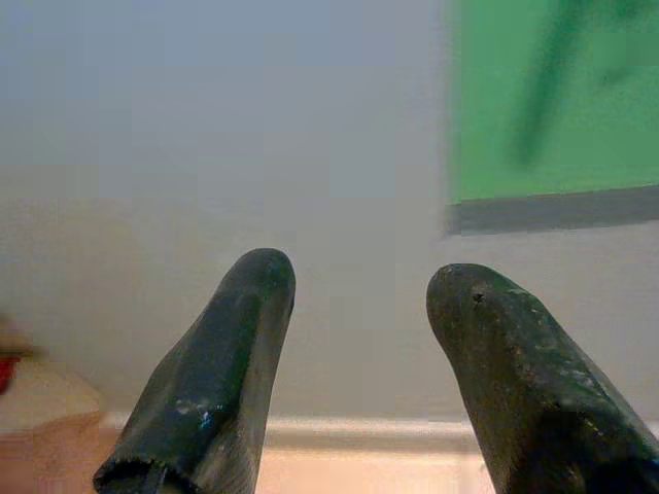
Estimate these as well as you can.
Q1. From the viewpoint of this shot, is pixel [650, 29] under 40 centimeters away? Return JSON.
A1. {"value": true}

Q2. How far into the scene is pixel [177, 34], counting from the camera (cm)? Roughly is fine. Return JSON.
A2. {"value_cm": 33}

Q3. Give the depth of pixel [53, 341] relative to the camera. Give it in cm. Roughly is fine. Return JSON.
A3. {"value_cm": 76}

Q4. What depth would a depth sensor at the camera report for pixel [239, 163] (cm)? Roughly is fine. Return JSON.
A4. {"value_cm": 40}

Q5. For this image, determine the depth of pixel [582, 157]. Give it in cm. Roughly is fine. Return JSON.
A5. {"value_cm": 34}

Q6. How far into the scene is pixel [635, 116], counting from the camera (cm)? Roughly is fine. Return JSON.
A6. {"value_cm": 31}

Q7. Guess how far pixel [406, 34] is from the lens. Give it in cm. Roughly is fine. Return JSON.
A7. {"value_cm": 30}

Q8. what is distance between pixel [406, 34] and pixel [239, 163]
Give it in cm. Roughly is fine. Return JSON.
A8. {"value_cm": 19}

